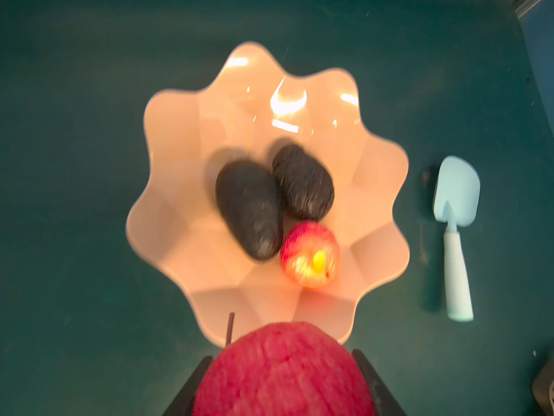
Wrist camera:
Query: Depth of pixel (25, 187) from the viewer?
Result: 21.0 cm
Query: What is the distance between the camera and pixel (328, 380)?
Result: 6.4 cm
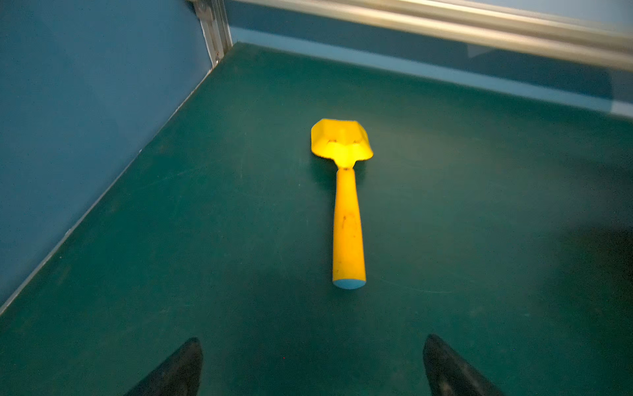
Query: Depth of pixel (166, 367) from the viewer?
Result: 7.2 cm
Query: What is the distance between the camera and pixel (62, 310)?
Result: 15.9 cm
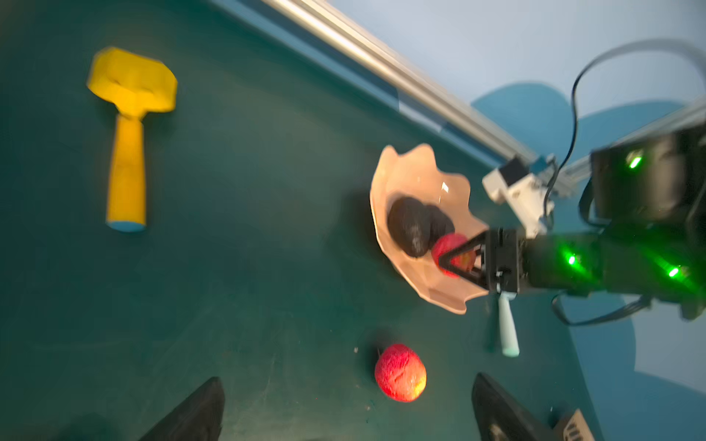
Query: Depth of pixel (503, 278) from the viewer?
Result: 25.5 cm
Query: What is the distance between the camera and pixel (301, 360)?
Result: 26.3 cm
